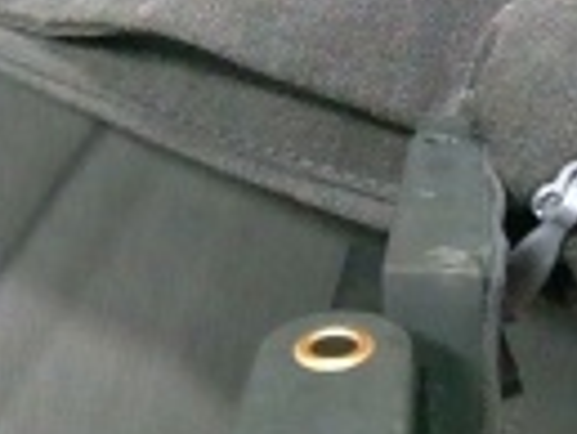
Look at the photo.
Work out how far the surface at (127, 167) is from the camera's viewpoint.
Estimated at 18.3 cm.
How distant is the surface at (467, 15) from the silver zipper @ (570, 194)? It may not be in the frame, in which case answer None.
Close to 6.1 cm.
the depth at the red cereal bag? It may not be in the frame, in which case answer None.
None
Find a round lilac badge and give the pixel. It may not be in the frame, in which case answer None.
None
